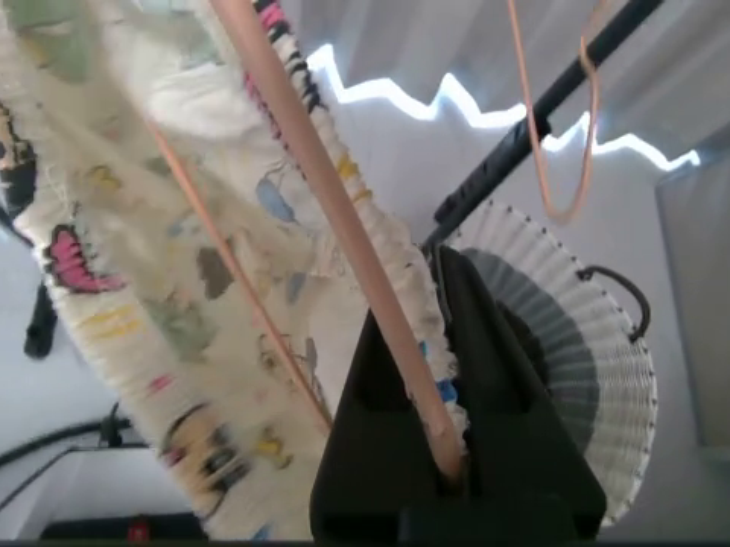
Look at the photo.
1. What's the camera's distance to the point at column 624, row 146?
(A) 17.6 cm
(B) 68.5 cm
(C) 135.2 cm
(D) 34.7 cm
C
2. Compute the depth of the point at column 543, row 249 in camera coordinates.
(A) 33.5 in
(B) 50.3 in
A
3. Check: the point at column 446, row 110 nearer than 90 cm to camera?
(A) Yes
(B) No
B
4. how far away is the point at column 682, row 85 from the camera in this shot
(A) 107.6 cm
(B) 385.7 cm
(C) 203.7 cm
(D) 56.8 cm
A
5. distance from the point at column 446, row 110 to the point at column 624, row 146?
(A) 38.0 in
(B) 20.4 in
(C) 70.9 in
B
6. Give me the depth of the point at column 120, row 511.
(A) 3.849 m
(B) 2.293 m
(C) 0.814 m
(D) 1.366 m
C
